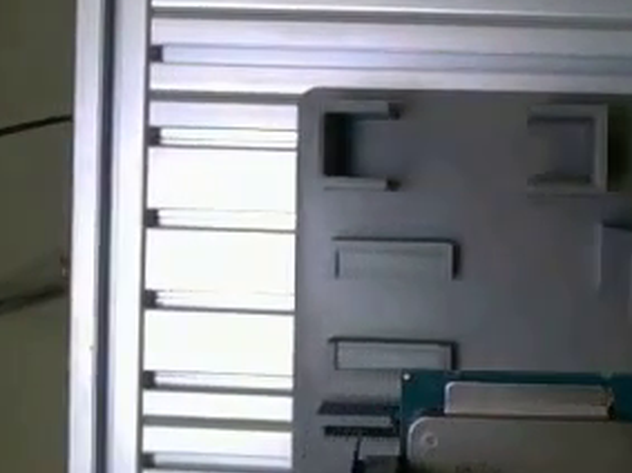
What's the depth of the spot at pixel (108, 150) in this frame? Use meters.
Roughly 0.450 m from the viewpoint.
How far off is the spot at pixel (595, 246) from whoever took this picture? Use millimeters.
Maybe 398 mm.
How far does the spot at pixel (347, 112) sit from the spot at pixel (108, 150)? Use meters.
Roughly 0.130 m in a straight line.
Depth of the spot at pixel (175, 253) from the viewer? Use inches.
Around 17.5 in.
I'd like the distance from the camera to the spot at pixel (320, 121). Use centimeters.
38.1 cm from the camera.
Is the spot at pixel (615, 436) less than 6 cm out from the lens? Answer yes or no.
No
